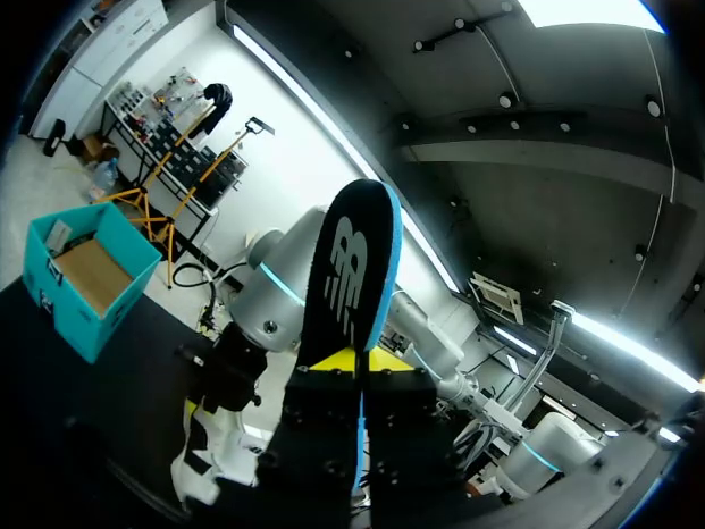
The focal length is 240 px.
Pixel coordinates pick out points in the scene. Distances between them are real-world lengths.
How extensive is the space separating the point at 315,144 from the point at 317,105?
66.3cm

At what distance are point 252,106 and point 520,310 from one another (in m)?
5.358

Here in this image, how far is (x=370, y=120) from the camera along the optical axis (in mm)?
3044

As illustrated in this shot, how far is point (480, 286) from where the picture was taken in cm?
425.3

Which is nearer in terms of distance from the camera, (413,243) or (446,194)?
(446,194)

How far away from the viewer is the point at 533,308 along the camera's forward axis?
12.306 feet

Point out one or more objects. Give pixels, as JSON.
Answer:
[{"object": "insole", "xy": [349, 278]}]

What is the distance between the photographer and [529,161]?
1641 millimetres

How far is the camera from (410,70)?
215.7 cm

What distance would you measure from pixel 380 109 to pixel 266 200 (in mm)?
2159

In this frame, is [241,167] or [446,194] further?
[446,194]

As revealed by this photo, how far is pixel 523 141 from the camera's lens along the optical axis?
152.6 cm

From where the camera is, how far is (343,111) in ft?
9.365

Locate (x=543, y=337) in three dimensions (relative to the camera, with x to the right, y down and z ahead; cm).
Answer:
(393.2, 154.8, 361.7)

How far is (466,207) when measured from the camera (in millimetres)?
3922

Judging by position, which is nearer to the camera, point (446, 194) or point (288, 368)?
point (288, 368)

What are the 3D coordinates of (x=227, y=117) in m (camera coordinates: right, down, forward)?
(-1.712, -1.975, 2.466)

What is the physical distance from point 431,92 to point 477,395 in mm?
3086
